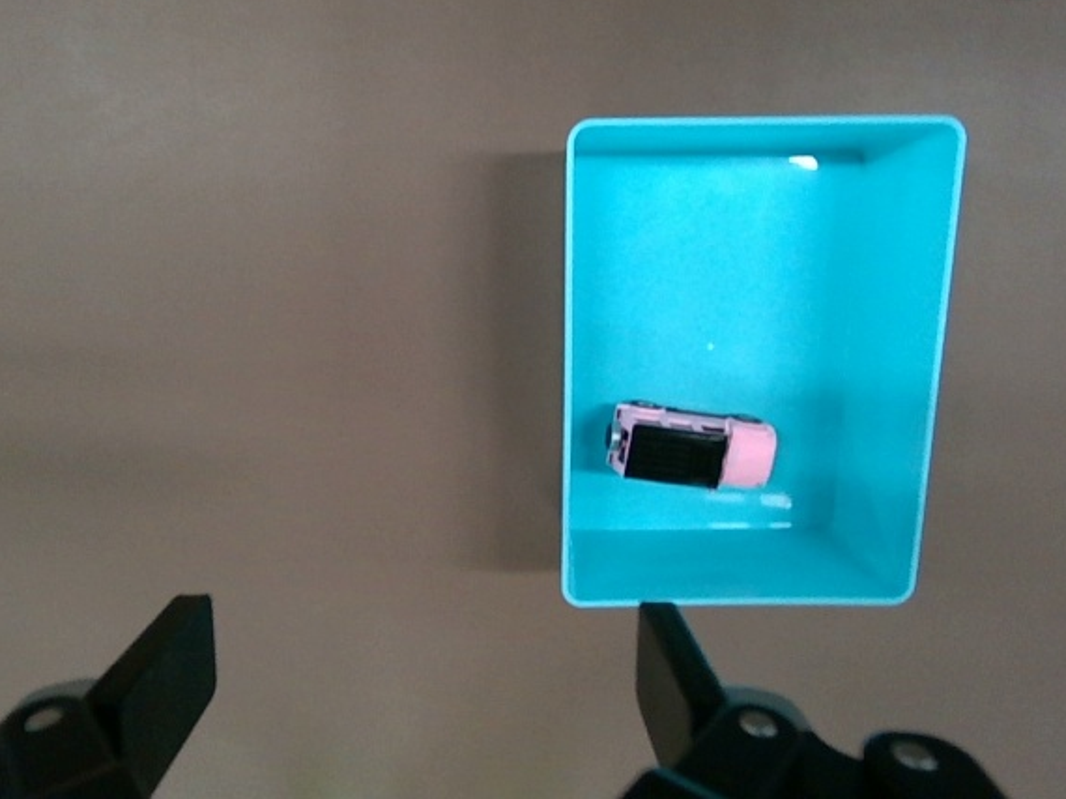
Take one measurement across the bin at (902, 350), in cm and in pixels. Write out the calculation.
Actual size ≈ 32.0 cm
Edges: (760, 603), (766, 118)
Size in the image = sqrt((766 - 760)^2 + (603 - 118)^2) = 485 px
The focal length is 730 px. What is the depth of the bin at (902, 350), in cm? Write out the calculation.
Distance = focal length * actual size / size in the image = 730 * 32.0 / 485 = 48.2 cm
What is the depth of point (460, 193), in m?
0.540
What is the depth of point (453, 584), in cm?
60.0
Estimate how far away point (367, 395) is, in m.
0.571
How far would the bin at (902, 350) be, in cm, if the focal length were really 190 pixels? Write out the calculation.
Distance = focal length * actual size / size in the image = 190 * 32.0 / 485 = 12.5 cm
